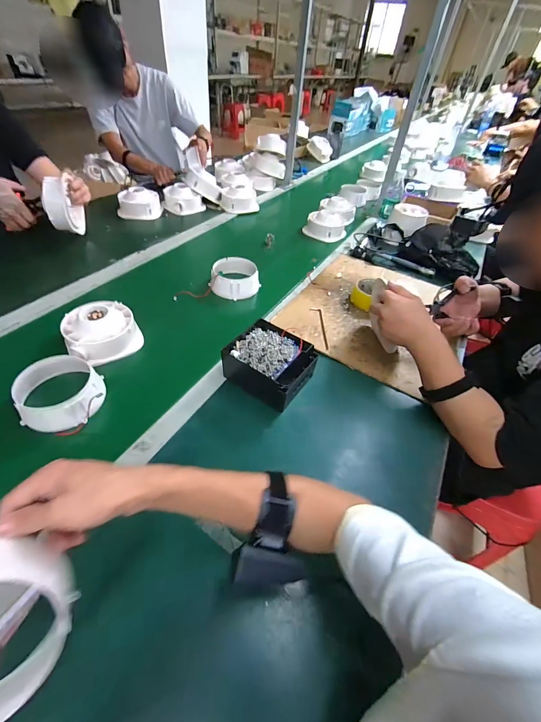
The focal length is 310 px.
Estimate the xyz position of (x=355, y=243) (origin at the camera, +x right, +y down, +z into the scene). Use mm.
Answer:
(277, -384, 998)

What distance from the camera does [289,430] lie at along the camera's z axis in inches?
20.98

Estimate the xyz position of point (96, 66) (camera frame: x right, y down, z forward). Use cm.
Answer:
(-66.5, -112.6, 117.3)

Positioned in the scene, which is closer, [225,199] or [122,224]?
[122,224]

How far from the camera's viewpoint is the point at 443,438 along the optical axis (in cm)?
53.0

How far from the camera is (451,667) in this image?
0.560 ft

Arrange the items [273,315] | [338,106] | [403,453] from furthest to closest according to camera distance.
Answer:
1. [338,106]
2. [273,315]
3. [403,453]

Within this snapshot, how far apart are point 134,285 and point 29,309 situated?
1.664ft

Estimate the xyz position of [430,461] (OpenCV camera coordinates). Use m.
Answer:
(0.261, 0.163, 0.498)

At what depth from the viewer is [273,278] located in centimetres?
102.8

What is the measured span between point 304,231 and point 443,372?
2.493 feet

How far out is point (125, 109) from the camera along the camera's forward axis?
133.3 cm

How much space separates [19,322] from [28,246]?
0.36 m

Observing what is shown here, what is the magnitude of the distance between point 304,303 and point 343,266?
0.798 feet

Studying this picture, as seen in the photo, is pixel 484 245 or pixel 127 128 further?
pixel 127 128

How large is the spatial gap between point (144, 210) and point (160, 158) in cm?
68.8

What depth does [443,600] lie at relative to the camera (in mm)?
205

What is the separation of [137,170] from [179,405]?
1.19m

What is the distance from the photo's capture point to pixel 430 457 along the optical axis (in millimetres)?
501

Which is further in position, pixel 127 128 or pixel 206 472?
pixel 127 128

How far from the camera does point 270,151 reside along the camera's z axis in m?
1.27

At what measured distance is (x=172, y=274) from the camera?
125.3cm

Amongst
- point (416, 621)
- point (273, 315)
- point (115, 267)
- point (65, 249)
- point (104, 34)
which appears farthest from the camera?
point (104, 34)
